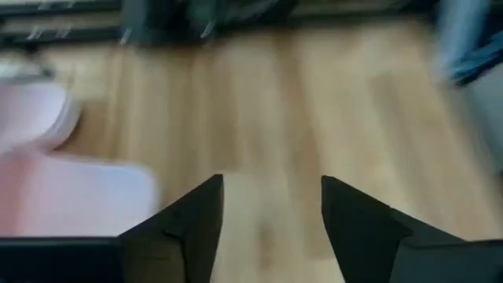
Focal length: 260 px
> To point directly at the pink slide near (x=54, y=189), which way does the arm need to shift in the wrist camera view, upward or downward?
down
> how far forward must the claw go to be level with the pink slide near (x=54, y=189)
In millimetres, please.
around 142 mm
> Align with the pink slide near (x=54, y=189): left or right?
left
